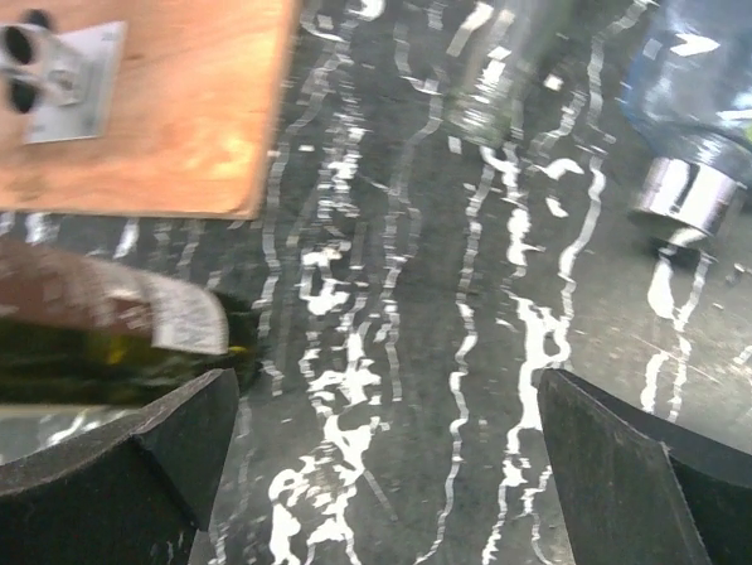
[request] Which direction would be a mistaken instruction for sliding from the wine bottle @ <5, 320> over to the blue bottle @ <751, 85> in this image, left or right?
A) left
B) right
[reply] A
[request] To carry the silver cap @ <688, 202> over to the wine bottle @ <5, 320>, should the arm head toward the left side of the frame?
A) no
B) yes
[reply] B
[request] If the goal is to get the silver cap @ <688, 202> nearer the photo's vertical midline, should I tap its right or left side?
A) right
B) left
[reply] A
[request] If this photo were mirrored left to right, would the blue bottle @ <751, 85> end up on the right half?
A) no
B) yes
[reply] A
